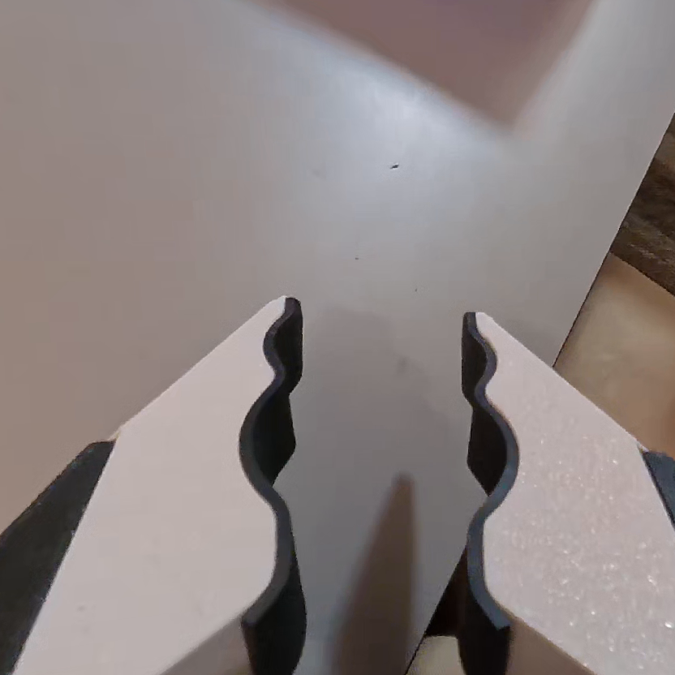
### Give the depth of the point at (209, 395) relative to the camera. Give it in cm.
10.6 cm.

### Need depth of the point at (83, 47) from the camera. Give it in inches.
7.9 in.

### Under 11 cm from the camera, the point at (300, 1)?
No.

